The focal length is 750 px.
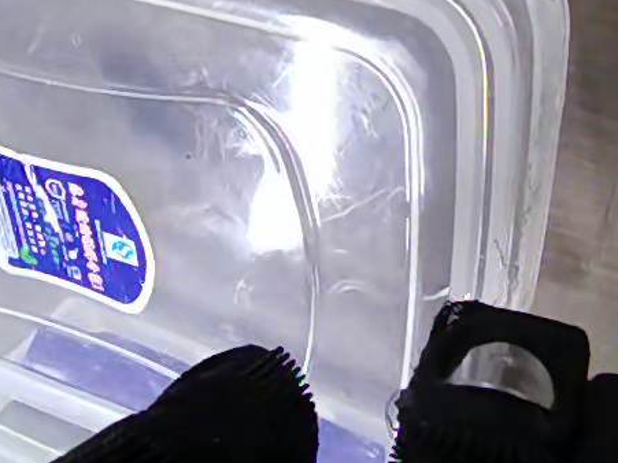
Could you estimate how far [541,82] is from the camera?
0.13m

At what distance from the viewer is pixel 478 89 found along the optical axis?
0.424 feet

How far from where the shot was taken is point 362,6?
5.05 inches

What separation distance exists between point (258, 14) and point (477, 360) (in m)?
0.07

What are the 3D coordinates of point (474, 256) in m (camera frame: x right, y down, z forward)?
(0.034, 0.005, 0.149)

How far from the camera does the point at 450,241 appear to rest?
0.15m

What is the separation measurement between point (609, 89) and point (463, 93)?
2.5cm

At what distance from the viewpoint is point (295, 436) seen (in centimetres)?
11.6

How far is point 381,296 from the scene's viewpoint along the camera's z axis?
6.64 inches

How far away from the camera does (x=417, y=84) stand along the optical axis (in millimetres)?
132

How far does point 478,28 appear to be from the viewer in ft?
0.41

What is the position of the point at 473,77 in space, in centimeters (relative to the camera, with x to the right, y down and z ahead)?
(2.9, -2.7, 12.9)

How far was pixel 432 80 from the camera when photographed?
131 millimetres

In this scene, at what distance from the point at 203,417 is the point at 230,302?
0.09 meters

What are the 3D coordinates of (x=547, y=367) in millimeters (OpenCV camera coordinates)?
(33, 19, 101)

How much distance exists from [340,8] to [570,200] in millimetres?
58
